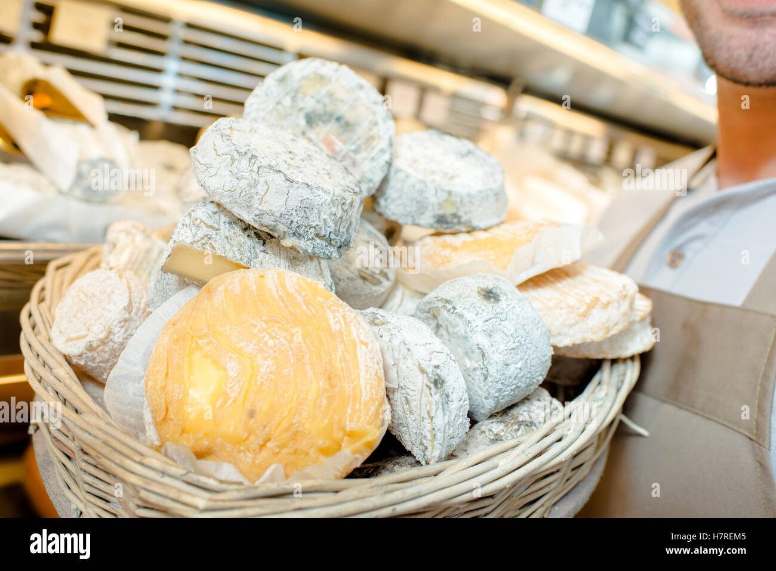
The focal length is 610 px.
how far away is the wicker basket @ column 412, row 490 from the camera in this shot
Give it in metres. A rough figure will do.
0.28
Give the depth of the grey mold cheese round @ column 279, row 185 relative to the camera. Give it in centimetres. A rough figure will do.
32
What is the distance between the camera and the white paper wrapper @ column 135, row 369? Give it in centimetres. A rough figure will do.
33
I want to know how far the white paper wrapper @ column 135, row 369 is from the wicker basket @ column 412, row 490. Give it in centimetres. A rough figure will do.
16
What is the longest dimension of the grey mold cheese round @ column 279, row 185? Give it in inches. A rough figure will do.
4
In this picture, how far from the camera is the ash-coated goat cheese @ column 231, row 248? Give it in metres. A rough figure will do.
0.34
